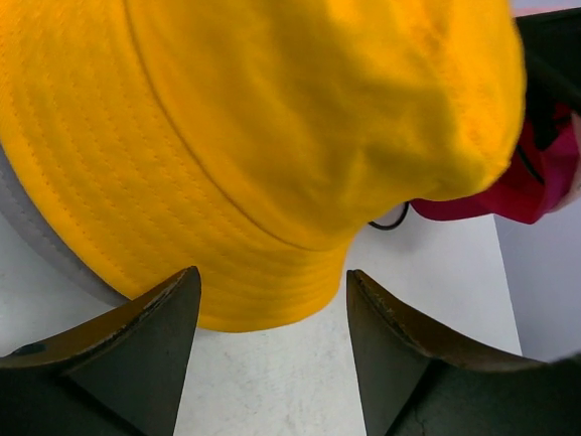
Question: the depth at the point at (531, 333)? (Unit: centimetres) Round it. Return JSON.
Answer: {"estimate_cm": 76}

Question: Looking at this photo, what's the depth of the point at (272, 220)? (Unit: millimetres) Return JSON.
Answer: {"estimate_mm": 148}

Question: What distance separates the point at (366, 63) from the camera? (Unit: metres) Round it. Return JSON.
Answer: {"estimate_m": 0.10}

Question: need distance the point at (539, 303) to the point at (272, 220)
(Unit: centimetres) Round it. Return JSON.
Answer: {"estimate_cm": 79}

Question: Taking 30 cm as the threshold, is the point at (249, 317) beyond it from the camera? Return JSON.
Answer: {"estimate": false}

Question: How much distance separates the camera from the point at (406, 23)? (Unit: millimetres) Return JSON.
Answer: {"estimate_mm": 103}

